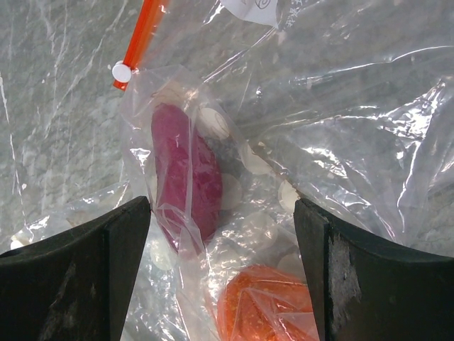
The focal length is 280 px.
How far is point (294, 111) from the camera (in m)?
0.204
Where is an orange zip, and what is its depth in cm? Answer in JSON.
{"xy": [152, 12], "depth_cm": 19.4}
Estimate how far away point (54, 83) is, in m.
0.292
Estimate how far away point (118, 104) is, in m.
0.262
